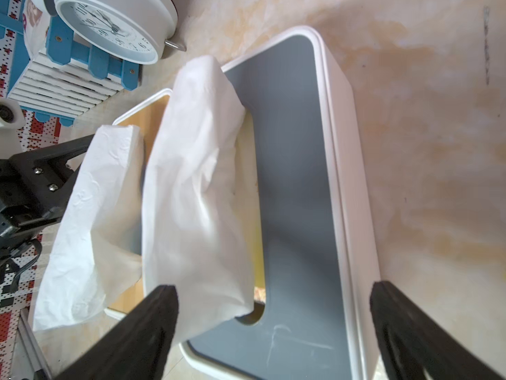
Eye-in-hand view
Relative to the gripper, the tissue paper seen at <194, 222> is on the left.
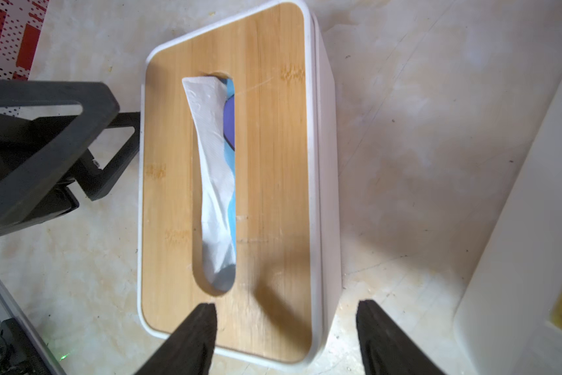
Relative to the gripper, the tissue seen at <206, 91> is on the left.
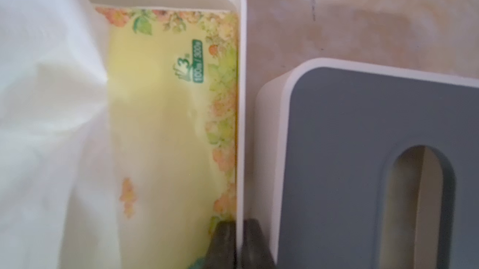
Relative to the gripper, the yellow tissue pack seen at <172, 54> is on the left.
